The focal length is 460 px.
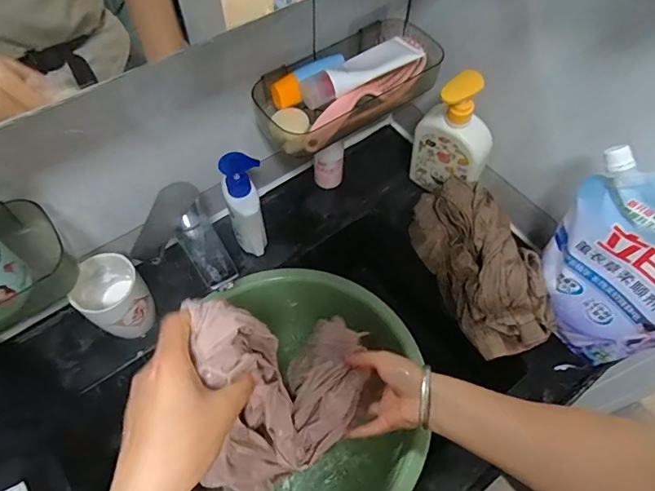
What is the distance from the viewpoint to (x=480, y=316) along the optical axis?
23.81 inches

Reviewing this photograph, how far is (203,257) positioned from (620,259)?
18.11 inches

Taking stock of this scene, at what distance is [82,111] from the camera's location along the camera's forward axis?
47.4 centimetres

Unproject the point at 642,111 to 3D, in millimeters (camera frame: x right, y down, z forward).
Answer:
(331, -141, 488)

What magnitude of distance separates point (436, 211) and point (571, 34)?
0.25 metres

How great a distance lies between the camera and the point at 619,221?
48.2 cm

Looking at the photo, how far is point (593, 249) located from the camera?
1.705 feet

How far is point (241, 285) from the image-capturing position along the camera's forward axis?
0.65 metres

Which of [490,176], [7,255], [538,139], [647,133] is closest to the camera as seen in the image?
[7,255]

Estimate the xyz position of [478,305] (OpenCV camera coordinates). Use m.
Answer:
(0.191, 0.076, 0.589)

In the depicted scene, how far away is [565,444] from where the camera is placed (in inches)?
14.55

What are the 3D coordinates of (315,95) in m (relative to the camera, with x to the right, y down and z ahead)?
(-0.015, -0.183, 0.564)

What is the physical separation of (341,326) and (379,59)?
1.122 feet

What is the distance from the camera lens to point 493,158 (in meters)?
0.66

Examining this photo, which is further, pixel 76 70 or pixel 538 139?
pixel 76 70

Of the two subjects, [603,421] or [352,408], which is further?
[352,408]

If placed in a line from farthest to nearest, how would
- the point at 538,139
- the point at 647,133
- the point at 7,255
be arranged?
the point at 538,139 → the point at 647,133 → the point at 7,255

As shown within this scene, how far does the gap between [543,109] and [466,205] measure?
147 mm

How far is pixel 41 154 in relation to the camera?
1.540ft

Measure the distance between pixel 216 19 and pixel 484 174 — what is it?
1.52 metres

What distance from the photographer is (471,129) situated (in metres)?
0.60

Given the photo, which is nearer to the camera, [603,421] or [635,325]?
[603,421]

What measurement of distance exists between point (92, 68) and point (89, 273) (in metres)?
0.41
